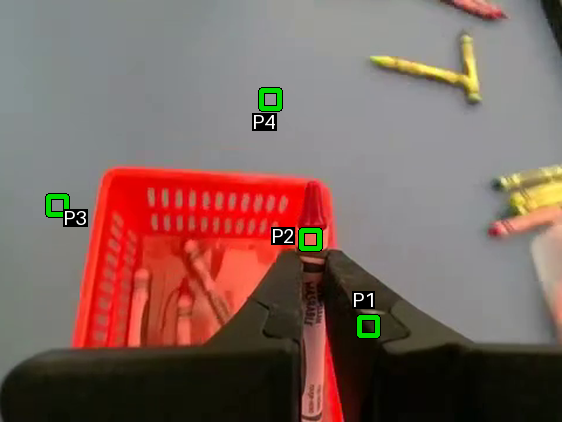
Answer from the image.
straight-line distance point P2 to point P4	8.5 inches.
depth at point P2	4.0 inches.
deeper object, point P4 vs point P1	Point P4.
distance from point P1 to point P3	8.8 inches.
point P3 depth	9.0 inches.
